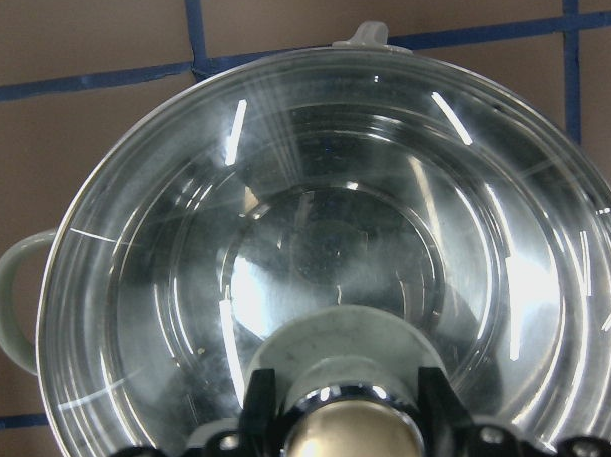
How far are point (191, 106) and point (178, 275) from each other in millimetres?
90

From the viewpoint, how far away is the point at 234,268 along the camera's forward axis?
24.1cm

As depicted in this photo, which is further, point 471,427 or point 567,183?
point 567,183

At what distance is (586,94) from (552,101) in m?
0.022

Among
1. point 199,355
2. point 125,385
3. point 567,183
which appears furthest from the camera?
point 199,355

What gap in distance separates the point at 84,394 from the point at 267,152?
128 mm

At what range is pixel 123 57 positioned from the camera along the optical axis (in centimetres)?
30.4

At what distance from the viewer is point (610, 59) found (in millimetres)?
295

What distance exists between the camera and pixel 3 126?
314 millimetres

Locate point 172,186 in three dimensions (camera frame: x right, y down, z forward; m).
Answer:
(-0.058, -0.018, 0.202)

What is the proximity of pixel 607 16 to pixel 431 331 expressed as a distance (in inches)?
8.99

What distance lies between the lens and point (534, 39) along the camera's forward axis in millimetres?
294

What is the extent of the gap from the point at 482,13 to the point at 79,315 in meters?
0.286

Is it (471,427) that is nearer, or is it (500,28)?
(471,427)

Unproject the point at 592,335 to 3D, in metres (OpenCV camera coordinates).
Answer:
(0.119, 0.045, 0.191)

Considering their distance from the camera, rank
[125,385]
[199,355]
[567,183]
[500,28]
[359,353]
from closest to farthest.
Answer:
[359,353] → [567,183] → [125,385] → [199,355] → [500,28]

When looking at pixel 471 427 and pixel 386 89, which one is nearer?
pixel 471 427

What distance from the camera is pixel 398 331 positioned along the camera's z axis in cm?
15.2

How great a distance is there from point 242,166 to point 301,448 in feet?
0.428

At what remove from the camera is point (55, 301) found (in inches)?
7.27

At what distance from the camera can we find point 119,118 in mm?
311

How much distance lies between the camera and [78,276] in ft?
0.618

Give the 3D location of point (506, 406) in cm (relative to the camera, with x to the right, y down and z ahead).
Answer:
(9.7, 8.6, 22.4)
